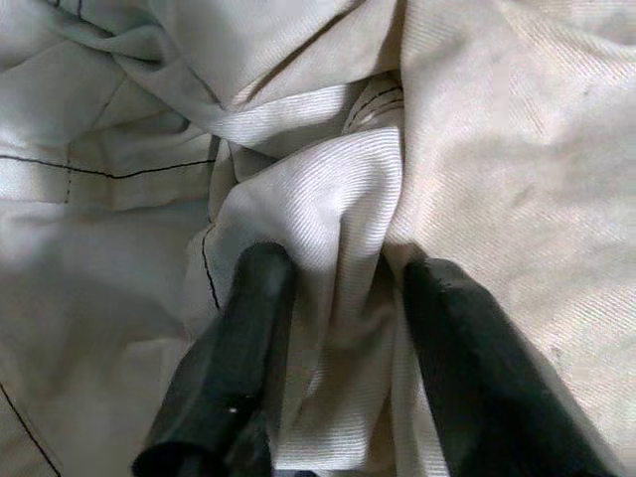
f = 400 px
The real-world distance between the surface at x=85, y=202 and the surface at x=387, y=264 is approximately 92 mm.
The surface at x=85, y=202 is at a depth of 122 mm.
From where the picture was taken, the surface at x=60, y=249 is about 119 mm away.
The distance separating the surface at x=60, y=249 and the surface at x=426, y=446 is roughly 114 mm.
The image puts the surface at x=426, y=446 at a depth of 88 mm.
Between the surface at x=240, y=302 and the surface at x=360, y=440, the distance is 51 mm.
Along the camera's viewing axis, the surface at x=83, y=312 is 117 mm out.
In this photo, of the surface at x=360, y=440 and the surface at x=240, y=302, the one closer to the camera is the surface at x=240, y=302.
